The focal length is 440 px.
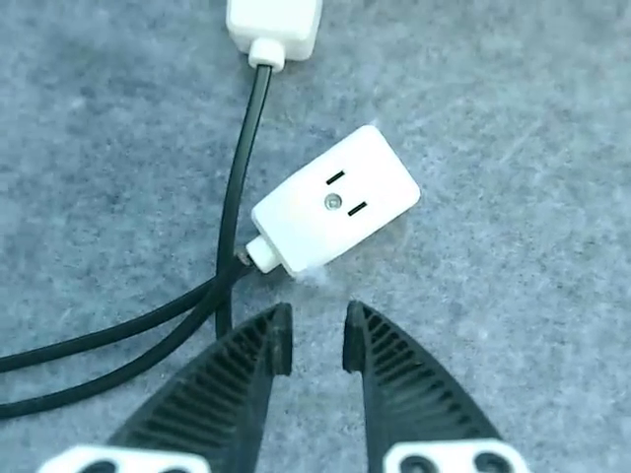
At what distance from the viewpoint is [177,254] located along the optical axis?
0.155 meters

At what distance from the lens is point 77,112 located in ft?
0.511

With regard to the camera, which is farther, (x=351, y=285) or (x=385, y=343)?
(x=351, y=285)

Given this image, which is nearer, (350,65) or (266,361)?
(266,361)

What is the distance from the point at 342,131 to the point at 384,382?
92 millimetres

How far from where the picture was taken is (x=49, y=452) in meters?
0.152

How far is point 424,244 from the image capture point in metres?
0.155

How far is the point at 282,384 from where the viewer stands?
0.153m

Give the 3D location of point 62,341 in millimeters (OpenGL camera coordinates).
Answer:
(-90, -36, -153)

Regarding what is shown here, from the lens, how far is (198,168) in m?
0.155

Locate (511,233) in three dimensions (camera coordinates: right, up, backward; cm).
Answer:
(6.4, 0.1, -15.5)

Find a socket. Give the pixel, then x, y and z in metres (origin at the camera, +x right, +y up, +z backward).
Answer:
[334,203], at (0.003, 0.010, -0.137)

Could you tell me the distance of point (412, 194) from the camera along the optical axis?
0.136m

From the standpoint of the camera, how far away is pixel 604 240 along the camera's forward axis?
15.5 cm

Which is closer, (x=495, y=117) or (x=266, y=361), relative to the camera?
(x=266, y=361)

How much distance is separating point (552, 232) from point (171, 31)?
15.1cm

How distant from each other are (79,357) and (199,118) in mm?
92

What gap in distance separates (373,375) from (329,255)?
47 mm
